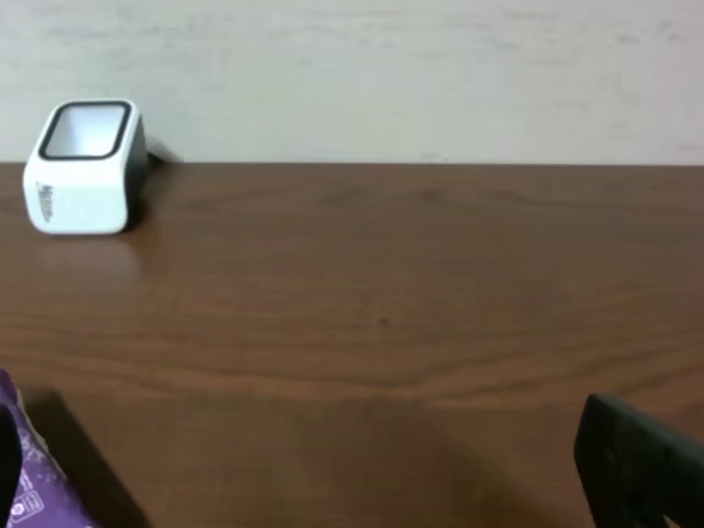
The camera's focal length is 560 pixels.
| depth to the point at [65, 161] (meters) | 0.439 |
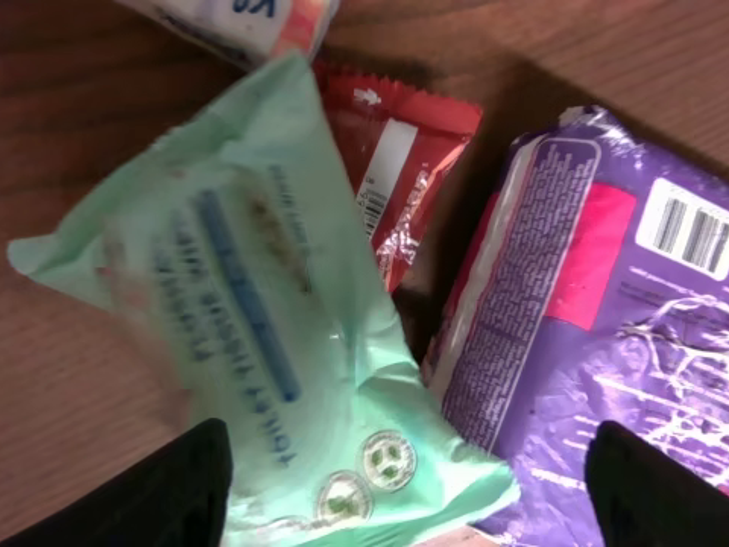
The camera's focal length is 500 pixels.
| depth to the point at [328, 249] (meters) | 0.111 |
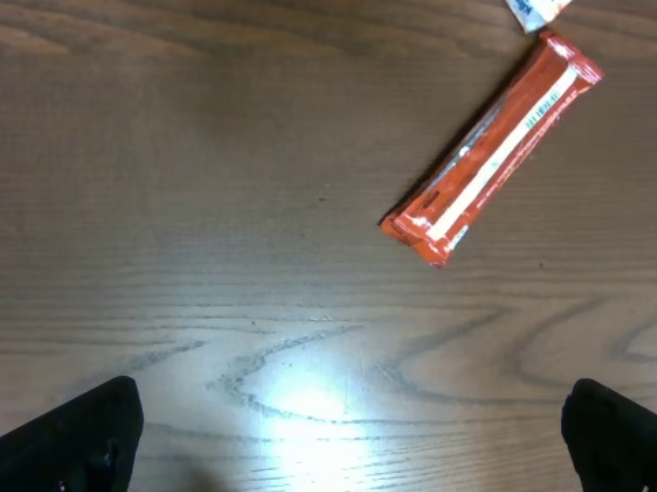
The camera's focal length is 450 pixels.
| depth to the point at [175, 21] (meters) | 0.270 |
